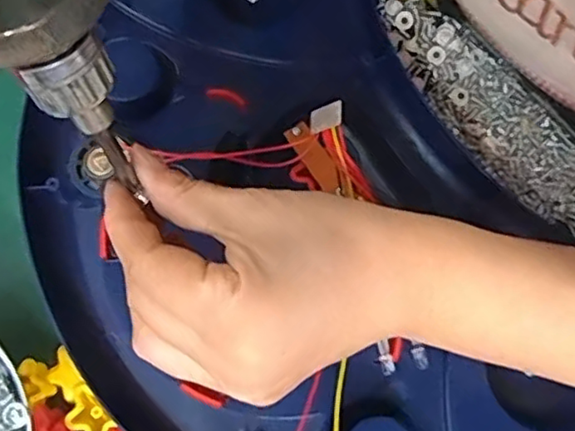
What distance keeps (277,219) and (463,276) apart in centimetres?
6.5

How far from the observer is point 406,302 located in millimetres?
215

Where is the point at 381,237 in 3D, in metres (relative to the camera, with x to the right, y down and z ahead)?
(0.031, 0.007, 0.210)

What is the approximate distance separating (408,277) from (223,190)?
2.72 inches

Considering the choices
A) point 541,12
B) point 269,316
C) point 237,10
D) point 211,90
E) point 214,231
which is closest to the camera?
point 269,316

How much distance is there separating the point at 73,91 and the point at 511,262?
0.497 ft

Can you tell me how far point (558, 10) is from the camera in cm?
25.8

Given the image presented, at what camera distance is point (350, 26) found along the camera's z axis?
0.320m

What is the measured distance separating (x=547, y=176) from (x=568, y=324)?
0.484ft

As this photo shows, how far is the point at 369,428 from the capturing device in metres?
0.263

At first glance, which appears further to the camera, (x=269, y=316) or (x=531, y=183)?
(x=531, y=183)

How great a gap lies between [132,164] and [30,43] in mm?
71

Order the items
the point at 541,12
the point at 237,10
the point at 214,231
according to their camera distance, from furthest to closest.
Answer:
1. the point at 237,10
2. the point at 541,12
3. the point at 214,231

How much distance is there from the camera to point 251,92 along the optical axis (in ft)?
1.017

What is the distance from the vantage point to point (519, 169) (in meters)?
0.339

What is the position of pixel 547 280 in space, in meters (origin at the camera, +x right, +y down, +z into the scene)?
(0.085, 0.021, 0.212)

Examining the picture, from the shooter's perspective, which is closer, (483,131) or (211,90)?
(211,90)

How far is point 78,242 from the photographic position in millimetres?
290

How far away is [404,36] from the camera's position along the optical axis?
35.6cm

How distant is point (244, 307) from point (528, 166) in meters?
0.219

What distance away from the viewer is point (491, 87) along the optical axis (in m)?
0.348

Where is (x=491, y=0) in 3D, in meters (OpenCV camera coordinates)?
(0.093, -0.099, 0.291)
